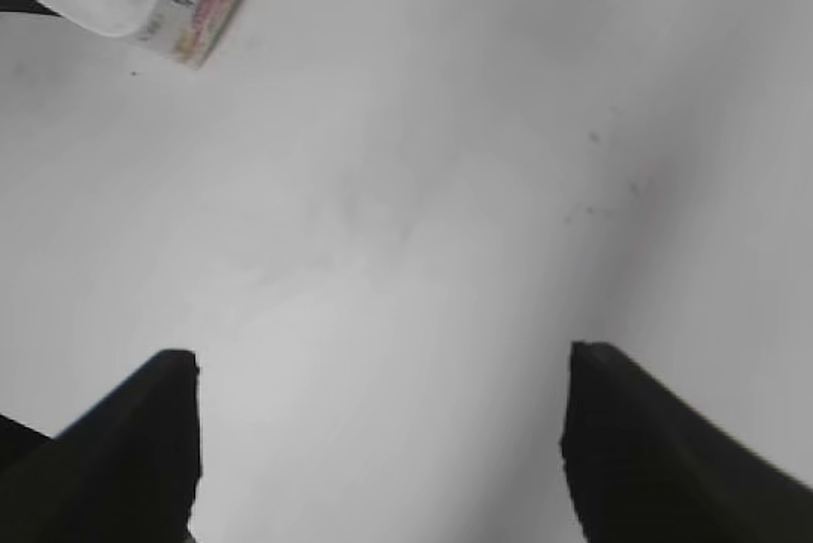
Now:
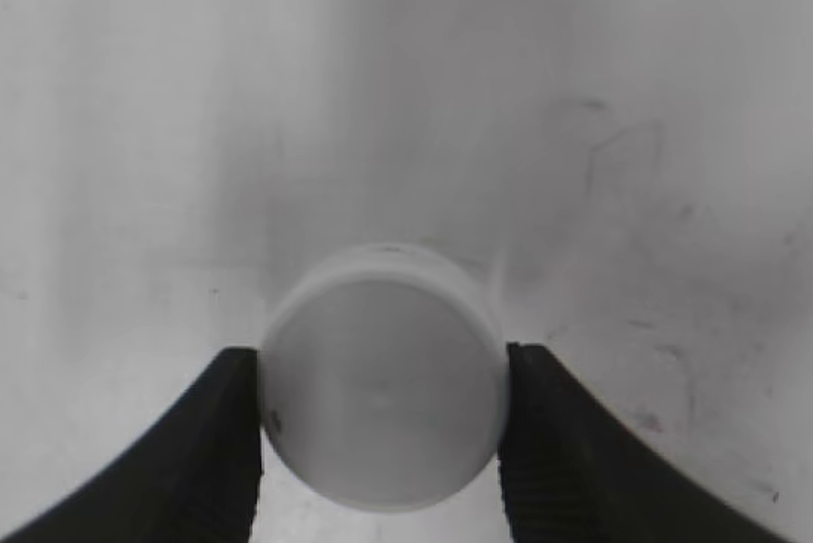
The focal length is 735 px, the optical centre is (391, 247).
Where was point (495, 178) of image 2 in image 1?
[616, 40]
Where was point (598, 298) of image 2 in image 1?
[634, 104]
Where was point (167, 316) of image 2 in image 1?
[468, 43]
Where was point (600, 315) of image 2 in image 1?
[632, 111]
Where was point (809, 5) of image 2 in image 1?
[750, 24]
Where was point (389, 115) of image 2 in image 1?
[588, 0]
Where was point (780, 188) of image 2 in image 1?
[716, 88]
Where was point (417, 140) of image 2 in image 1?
[594, 14]
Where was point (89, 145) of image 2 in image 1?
out of view
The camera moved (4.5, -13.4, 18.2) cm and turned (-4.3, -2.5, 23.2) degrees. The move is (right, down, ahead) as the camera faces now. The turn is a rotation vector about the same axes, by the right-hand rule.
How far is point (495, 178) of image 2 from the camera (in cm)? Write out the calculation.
Match in image 1: (616, 40)
Lens distortion: small
Without the rotation = (616, 40) rotated by (4.3, 2.5, -23.2) degrees = (542, -105)
Disparity in y = -105 - 178 = -283 px
Pixels from centre = -105 - 247 = -352 px
Depth = (focal length * move down - pixels from centre * move ahead) / disparity = (735 * (-13.4) - (-352) * 18.2) / (-283) = (-9849 - (-6406.4)) / (-283) = -3442.6 / (-283) = 12.2 cm
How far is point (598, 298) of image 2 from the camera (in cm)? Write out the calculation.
Match in image 1: (634, 104)
Lens distortion: small
Without the rotation = (634, 104) rotated by (4.3, 2.5, -23.2) degrees = (585, -50)
Disparity in y = -50 - 298 = -348 px
Pixels from centre = -50 - 247 = -297 px
Depth = (focal length * move down - pixels from centre * move ahead) / disparity = (735 * (-13.4) - (-297) * 18.2) / (-348) = (-9849 - (-5405.4)) / (-348) = -4443.6 / (-348) = 12.8 cm
